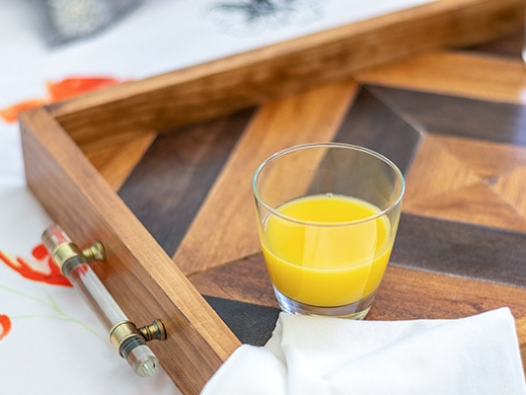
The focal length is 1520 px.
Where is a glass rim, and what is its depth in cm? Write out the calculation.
Position in the image: (329, 145)
Endpoints: (252, 183), (404, 187)
Size in the image = √((404 - 252)² + (187 - 183)²) = 152 px
Actual size ≈ 8.3 cm
Depth = focal length × actual size / size in the image = 1520 × 8.3 / 152 = 83.0 cm
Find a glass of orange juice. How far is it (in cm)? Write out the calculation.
Position in the image: (328, 225)
Endpoints: (324, 314), (330, 142)
Size in the image = √((330 - 324)² + (314 - 142)²) = 172 px
Actual size ≈ 9.7 cm
Depth = focal length × actual size / size in the image = 1520 × 9.7 / 172 = 85.7 cm
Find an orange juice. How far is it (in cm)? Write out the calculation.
Position in the image: (327, 249)
Endpoints: (263, 252), (391, 246)
Size in the image = √((391 - 263)² + (252 - 246)²) = 128 px
Actual size ≈ 7.1 cm
Depth = focal length × actual size / size in the image = 1520 × 7.1 / 128 = 84.3 cm
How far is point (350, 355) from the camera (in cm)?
81.6
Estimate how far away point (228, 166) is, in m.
1.028
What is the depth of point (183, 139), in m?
1.055
